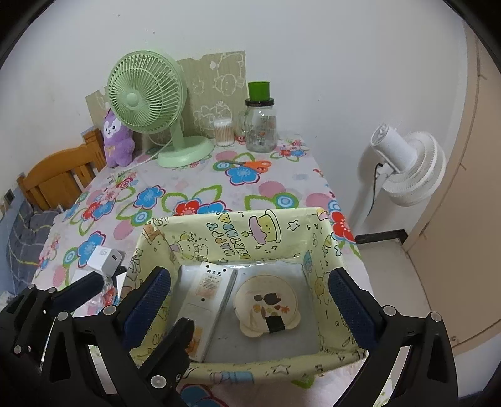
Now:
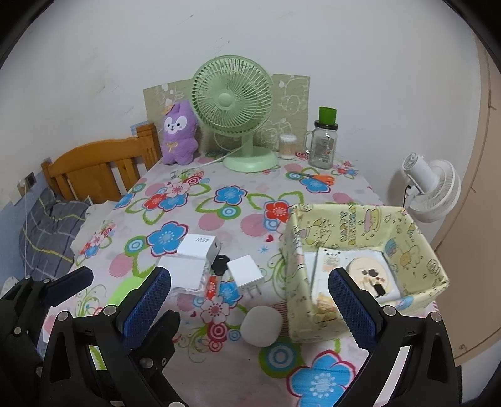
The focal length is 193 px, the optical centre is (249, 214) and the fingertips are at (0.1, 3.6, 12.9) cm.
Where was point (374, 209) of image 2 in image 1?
[264, 215]
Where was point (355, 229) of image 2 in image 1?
[240, 241]
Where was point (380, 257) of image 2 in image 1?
[299, 272]
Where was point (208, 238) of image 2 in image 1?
[106, 250]
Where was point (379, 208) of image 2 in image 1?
[274, 212]
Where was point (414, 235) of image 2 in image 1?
[329, 256]
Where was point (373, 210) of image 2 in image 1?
[260, 217]
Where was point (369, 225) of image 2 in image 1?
[263, 236]
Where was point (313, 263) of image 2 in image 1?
[190, 281]
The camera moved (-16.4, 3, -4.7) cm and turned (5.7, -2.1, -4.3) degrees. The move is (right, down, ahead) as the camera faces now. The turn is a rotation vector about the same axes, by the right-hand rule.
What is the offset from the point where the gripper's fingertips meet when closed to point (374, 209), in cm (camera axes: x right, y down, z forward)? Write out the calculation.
In image 1: (264, 215)
Lens distortion: too large to triangulate
Depth by eye ~ 24.1 cm
Right of the camera ~ 18.5 cm
Down from the camera ~ -0.7 cm
Offset = (right, down, depth) - fingertips = (18.5, -0.7, 24.1) - (0.1, 3.6, 12.9) = (18.4, -4.3, 11.2) cm
Is that point where the fingertips would close? no
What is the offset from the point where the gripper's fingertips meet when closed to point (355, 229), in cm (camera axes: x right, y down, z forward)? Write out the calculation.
In image 1: (240, 241)
Lens distortion: too large to triangulate
Depth by eye ~ 26.0 cm
Right of the camera ~ 16.0 cm
Down from the camera ~ 2.2 cm
Offset = (right, down, depth) - fingertips = (16.0, 2.2, 26.0) - (0.1, 3.6, 12.9) = (15.9, -1.4, 13.1) cm
Is that point where the fingertips would close? no
